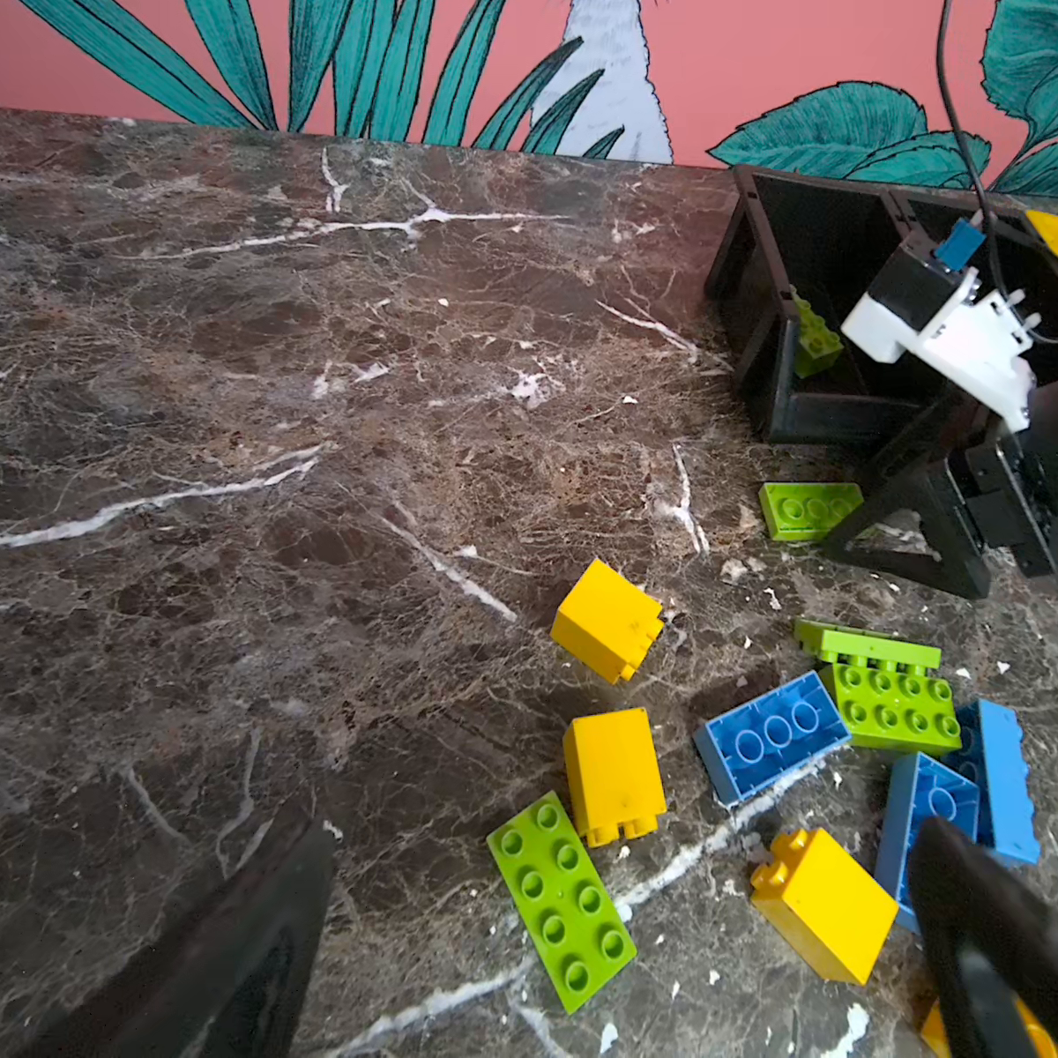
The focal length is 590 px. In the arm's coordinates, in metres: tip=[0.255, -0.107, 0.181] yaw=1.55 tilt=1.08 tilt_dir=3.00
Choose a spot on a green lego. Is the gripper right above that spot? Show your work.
Green lego: at (573, 923)
Going straight down, the gripper lands at: (513, 908)
Gap right in the image ≈ 0.023 m
Gap up in the image ≈ -0.005 m
Image right, in the arm's axes = (cos(yaw), sin(yaw)) = (cos(1.55), sin(1.55)) = (0.021, 1.000)
Image up, in the arm's axes = (-sin(yaw), cos(yaw)) = (-1.000, 0.021)
Move = gap right × image right + gap up × image up = 0.023 × (0.021, 1.000) + (-0.005) × (-1.000, 0.021) = (0.005, 0.023) m
Target = tip + move = (0.255, -0.107) + (0.005, 0.023) = (0.260, -0.084) m
Distance to move = √(0.005² + 0.023²) = 0.024 m
Lined up (within 0.02 m)? 0.024 ≥ 0.02, so no
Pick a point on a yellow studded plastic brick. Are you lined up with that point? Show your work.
Yellow studded plastic brick: at (820, 897)
Going straight down, the gripper lands at: (513, 908)
Gap right in the image ≈ 0.115 m
Gap up in the image ≈ 0.002 m
Image right, in the arm's axes = (cos(yaw), sin(yaw)) = (cos(1.55), sin(1.55)) = (0.021, 1.000)
Image up, in the arm's axes = (-sin(yaw), cos(yaw)) = (-1.000, 0.021)
Move = gap right × image right + gap up × image up = 0.115 × (0.021, 1.000) + 0.002 × (-1.000, 0.021) = (0.000, 0.115) m
Target = tip + move = (0.255, -0.107) + (0.000, 0.115) = (0.255, 0.008) m
Distance to move = √(0.000² + 0.115²) = 0.115 m
Lined up (within 0.02 m)? 0.115 ≥ 0.02, so no
